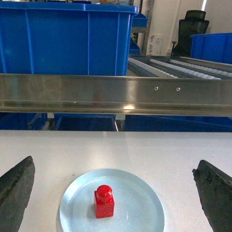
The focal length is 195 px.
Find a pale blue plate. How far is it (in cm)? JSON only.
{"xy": [142, 208], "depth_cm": 35.7}
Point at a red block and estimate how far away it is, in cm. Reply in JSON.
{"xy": [105, 201], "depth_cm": 32.6}
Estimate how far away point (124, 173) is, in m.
0.416
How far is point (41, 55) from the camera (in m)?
0.452
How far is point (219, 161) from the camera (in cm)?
49.1
